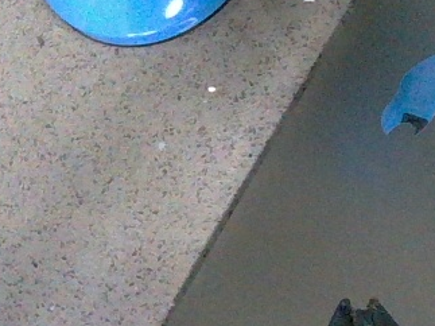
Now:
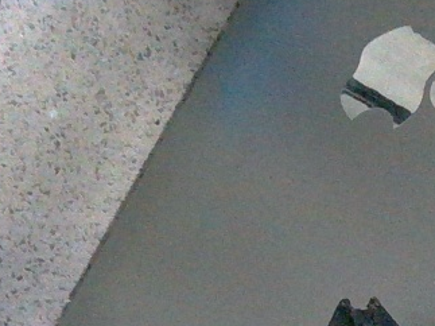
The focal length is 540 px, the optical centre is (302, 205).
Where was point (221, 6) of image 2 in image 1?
[306, 56]
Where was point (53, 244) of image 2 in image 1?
[160, 256]
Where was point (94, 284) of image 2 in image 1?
[196, 291]
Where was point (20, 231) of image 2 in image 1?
[133, 244]
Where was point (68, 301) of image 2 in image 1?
[172, 304]
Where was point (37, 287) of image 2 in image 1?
[146, 292]
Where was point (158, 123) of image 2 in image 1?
[251, 156]
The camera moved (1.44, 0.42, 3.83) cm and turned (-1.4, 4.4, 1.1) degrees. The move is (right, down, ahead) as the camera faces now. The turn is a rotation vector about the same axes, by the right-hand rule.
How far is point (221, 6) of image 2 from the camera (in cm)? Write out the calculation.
Same point in image 1: (306, 56)
Lens distortion: small
With the camera's turn undone = (306, 56) rotated by (1.4, -4.4, -1.1) degrees = (261, 42)
Parallax in x = 261 − 221 = 40 px
Pixels from centre = 261 − 302 = -41 px
Depth = (focal length × move right − pixels from centre × move ahead) ÷ parallax = (540 × 1.44 − (-41) × 3.83) ÷ 40 = (777.6 − (-157.03)) ÷ 40 = 934.63 ÷ 40 = 23.4 cm
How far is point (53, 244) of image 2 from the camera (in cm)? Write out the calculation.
Same point in image 1: (160, 256)
Lens distortion: small
With the camera's turn undone = (160, 256) rotated by (1.4, -4.4, -1.1) degrees = (116, 247)
Parallax in x = 116 − 53 = 63 px
Pixels from centre = 116 − 302 = -186 px
Depth = (focal length × move right − pixels from centre × move ahead) ÷ parallax = (540 × 1.44 − (-186) × 3.83) ÷ 63 = (777.6 − (-712.38)) ÷ 63 = 1489.98 ÷ 63 = 23.7 cm
